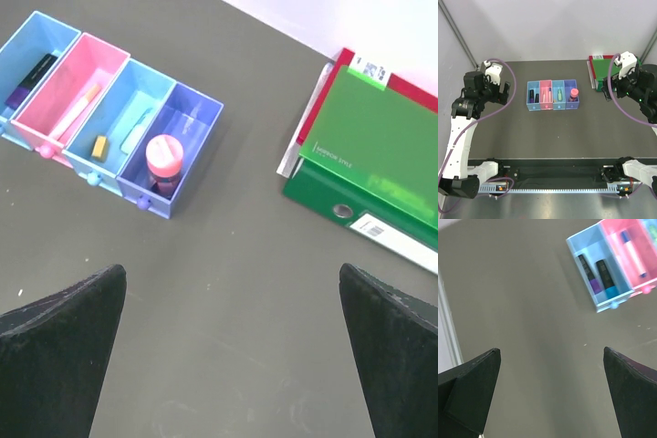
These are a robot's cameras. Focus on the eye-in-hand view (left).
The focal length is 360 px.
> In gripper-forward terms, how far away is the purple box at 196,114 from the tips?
39.6 centimeters
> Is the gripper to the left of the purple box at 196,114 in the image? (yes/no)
no
